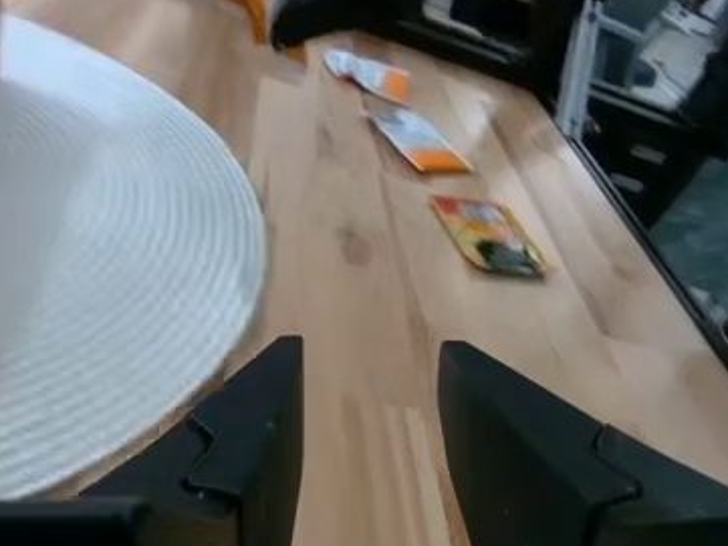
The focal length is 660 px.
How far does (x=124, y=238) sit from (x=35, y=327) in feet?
0.227

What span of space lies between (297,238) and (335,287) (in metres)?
0.039

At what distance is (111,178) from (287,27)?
12.8cm

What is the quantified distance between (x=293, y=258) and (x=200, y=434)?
272 mm

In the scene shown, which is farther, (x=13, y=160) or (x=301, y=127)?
(x=301, y=127)

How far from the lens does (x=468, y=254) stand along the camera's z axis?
0.409 meters

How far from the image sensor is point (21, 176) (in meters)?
0.303

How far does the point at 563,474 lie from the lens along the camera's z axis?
67 mm

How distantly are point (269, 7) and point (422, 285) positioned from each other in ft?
0.578

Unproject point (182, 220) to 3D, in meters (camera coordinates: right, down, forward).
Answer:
(-0.092, -0.027, 0.325)

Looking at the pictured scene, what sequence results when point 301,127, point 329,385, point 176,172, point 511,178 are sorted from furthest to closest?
point 511,178, point 301,127, point 176,172, point 329,385

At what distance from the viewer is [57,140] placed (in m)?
0.337

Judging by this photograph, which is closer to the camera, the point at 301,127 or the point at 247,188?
the point at 247,188

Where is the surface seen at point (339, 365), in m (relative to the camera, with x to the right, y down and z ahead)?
(-0.011, 0.041, 0.292)

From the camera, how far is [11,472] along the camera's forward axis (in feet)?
0.646

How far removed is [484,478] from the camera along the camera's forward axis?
8.7 centimetres

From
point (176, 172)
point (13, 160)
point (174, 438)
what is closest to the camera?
point (174, 438)

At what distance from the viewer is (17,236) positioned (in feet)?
0.894

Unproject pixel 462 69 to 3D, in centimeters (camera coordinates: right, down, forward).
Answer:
(11.1, -23.2, 74.6)

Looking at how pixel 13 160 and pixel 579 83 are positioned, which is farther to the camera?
pixel 579 83

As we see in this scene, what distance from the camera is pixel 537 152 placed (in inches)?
24.30

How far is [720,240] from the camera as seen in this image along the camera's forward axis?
114.52 inches

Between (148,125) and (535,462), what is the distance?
1.186 feet
